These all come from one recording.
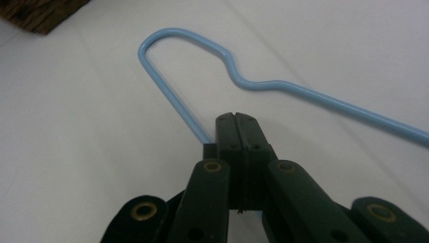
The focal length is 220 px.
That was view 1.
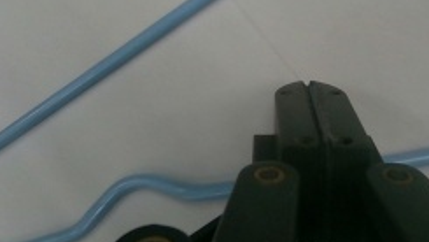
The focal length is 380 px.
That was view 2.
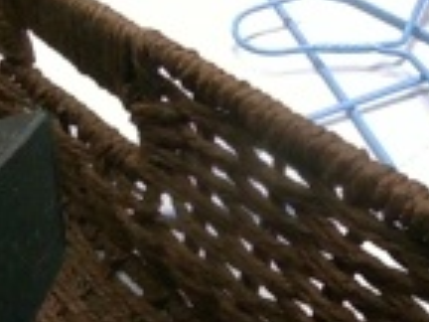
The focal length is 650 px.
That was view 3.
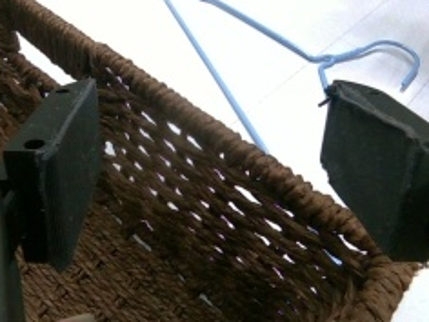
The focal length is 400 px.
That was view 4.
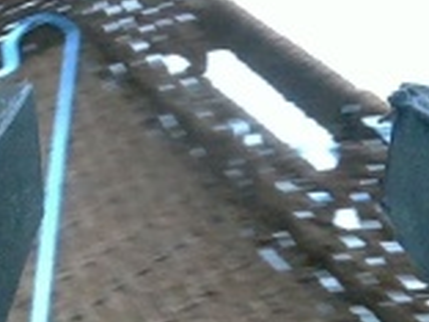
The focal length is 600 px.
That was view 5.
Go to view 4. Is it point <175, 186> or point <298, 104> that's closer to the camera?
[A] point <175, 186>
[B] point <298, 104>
[A] point <175, 186>
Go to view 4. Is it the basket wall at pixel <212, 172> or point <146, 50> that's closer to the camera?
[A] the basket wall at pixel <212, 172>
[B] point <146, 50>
[A] the basket wall at pixel <212, 172>
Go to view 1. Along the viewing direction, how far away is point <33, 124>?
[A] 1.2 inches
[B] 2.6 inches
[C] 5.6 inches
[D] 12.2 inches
[C] 5.6 inches
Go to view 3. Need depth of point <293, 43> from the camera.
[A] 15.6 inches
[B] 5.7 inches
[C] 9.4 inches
[A] 15.6 inches
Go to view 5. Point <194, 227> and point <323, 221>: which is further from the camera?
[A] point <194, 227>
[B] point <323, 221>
[A] point <194, 227>
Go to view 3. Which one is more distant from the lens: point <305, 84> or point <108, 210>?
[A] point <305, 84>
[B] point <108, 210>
[A] point <305, 84>
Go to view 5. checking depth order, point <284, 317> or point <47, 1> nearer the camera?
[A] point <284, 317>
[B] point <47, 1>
[A] point <284, 317>
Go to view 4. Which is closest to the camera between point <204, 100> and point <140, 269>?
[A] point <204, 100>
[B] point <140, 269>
[B] point <140, 269>
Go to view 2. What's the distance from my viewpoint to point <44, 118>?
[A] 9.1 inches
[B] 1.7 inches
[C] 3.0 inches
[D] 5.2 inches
[D] 5.2 inches
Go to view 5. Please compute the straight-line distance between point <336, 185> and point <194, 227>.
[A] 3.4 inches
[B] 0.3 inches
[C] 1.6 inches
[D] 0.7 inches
[A] 3.4 inches
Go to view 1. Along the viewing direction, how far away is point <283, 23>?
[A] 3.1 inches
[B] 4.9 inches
[B] 4.9 inches
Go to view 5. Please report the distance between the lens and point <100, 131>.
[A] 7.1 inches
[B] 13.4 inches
[B] 13.4 inches
